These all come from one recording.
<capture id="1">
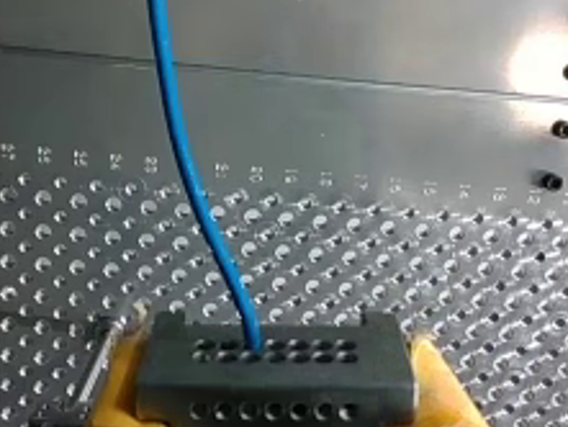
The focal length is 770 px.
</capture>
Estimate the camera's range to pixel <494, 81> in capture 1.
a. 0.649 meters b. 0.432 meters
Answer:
b
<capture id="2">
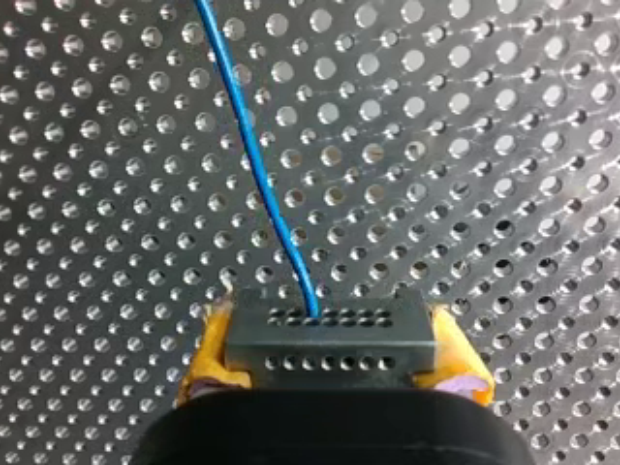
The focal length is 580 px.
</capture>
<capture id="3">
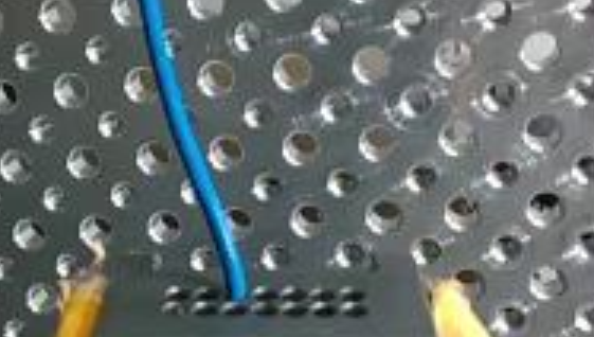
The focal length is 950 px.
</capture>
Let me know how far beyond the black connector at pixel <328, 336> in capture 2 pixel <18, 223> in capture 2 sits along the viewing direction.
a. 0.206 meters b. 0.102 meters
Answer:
a
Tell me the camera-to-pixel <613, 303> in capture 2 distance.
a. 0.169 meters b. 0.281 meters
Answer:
b
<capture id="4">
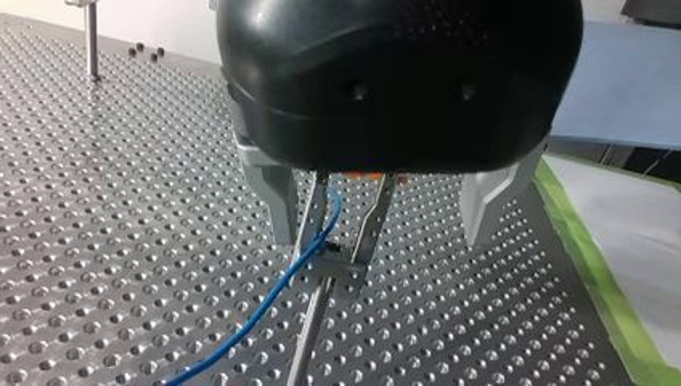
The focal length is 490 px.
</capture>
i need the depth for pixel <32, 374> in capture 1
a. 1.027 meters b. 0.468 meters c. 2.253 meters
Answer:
b
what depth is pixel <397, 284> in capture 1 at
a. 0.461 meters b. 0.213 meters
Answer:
a
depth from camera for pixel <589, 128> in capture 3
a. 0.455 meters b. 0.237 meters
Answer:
b
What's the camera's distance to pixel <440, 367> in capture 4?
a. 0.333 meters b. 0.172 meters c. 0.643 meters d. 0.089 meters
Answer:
a
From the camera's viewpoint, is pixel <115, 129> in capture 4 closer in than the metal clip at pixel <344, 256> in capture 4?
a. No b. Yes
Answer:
a
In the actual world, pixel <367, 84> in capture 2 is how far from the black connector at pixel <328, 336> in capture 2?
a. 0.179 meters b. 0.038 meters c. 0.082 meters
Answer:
a
